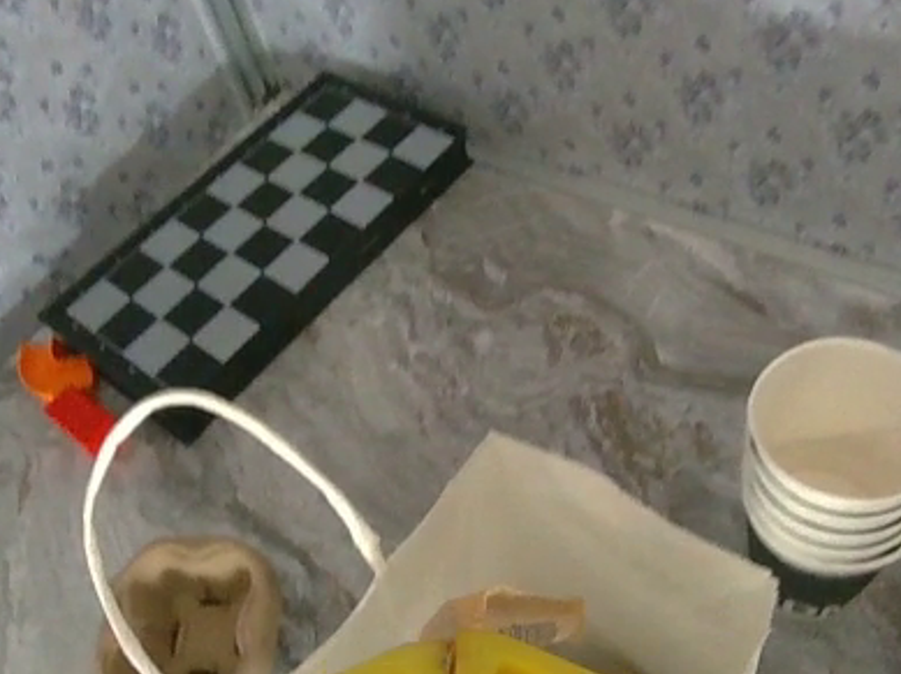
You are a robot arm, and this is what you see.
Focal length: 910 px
1. The checkerboard — how long is it in cm? A rough figure will do.
35 centimeters.
2. Which one is farther, camera-wise: the checkerboard or the bag near (526, 519)?
The checkerboard.
